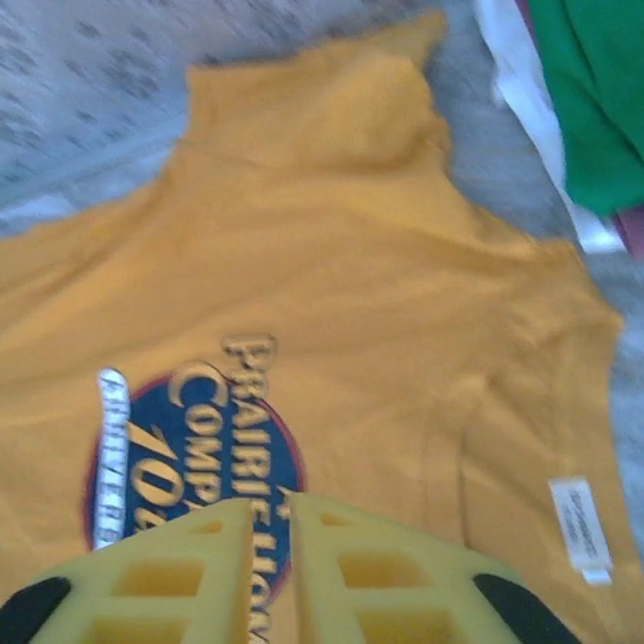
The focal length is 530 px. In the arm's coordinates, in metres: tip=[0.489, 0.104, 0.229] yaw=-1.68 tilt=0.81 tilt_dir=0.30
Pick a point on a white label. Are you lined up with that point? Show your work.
White label: pixel (573, 495)
Going straight down, the gripper lands at: (424, 486)
Error right in the picture ~ 0.071 m
Error up in the picture ~ -0.005 m
Picture right, in the arm's axes = (cos(yaw), sin(yaw)) = (cos(-1.68), sin(-1.68)) = (-0.109, -0.994)
Picture up, in the arm's axes = (-sin(yaw), cos(yaw)) = (0.994, -0.109)
Move = error right * picture right + error up * picture up = 0.071 * (-0.109, -0.994) + (-0.005) * (0.994, -0.109) = (-0.013, -0.070) m
Target = tip + move = (0.489, 0.104) + (-0.013, -0.070) = (0.476, 0.034) m
Distance to move = sqrt((-0.013)**2 + (-0.070)**2) = 0.071 m
Lined up (within 0.02 m)? 0.071 >= 0.02, so no
